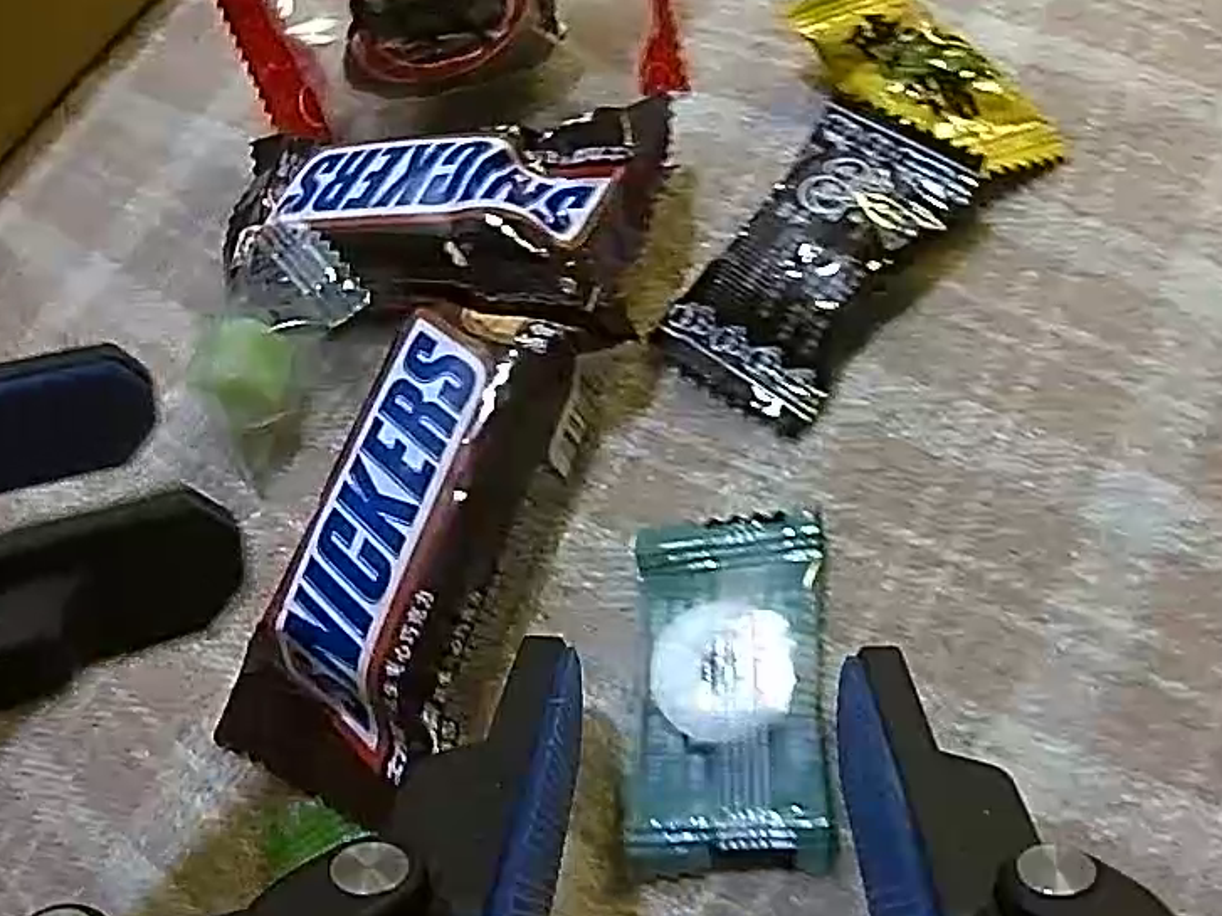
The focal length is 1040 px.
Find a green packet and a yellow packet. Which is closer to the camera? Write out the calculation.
Green packet: pixel (723, 763), depth: about 11.9 cm
Yellow packet: pixel (881, 51), depth: about 16.5 cm
Comparison: 11.9 < 16.5
Answer: green packet
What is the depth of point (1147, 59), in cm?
16.7
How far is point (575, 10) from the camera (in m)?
0.19
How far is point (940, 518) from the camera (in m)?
0.14
